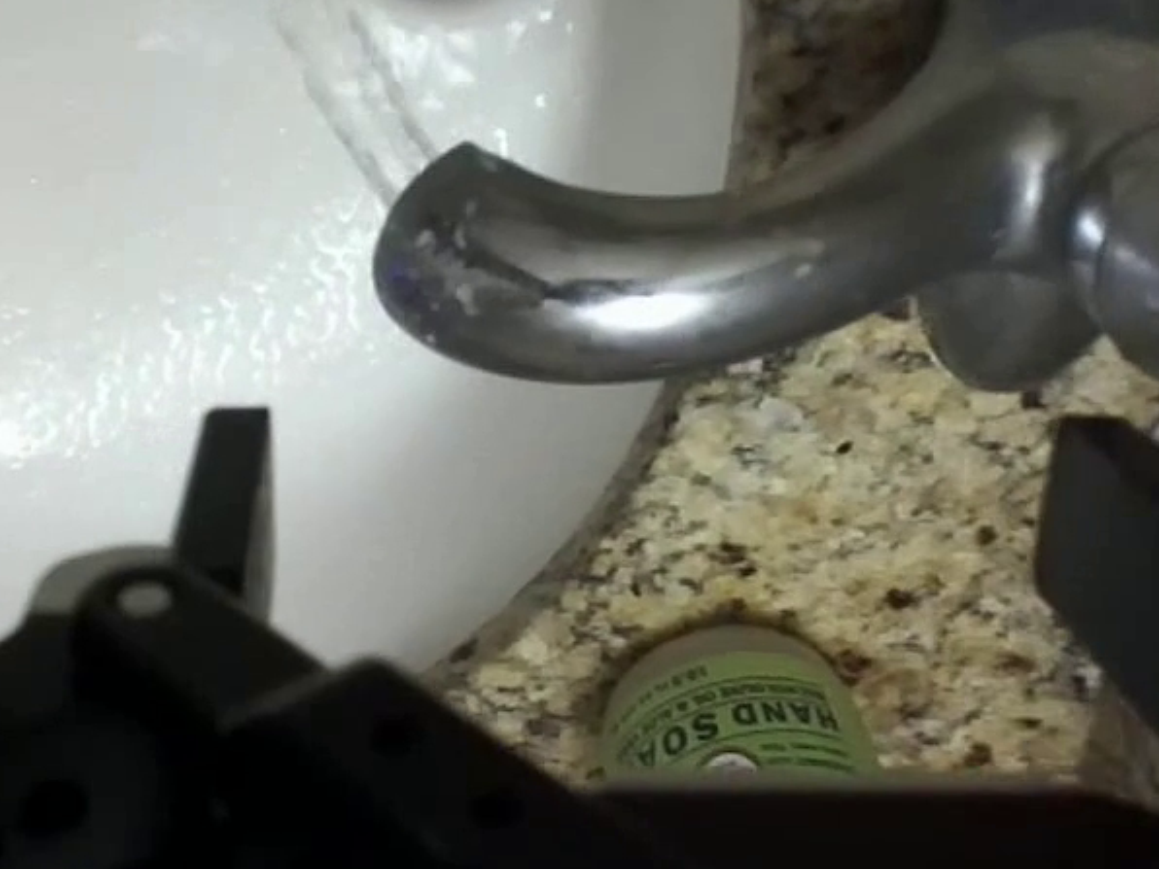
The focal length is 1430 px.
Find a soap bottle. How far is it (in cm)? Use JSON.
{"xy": [734, 710], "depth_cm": 34.8}
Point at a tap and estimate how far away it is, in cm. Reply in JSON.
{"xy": [969, 175], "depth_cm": 24.3}
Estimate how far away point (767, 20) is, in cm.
29.0
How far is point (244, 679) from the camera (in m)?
0.104
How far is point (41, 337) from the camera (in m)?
0.457
